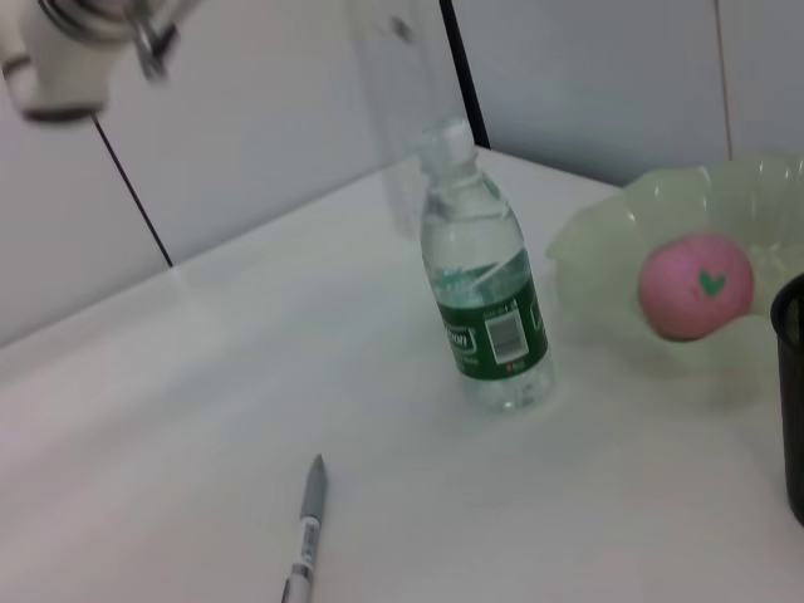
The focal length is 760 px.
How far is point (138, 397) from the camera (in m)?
0.619
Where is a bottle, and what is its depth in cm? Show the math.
Position in the image: (472, 244)
Opposite edges: (430, 280), (527, 252)
Size in the image = sqrt((527 - 430)^2 + (280 - 252)^2) = 101 px
Physical size: about 5.7 cm
Depth = focal length * physical size / size in the image = 760 * 5.7 / 101 = 42.9 cm
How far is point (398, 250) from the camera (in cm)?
71.1
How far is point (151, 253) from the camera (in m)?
0.836
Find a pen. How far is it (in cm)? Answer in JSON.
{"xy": [299, 583], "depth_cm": 38.9}
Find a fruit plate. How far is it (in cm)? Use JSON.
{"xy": [746, 200], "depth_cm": 53.8}
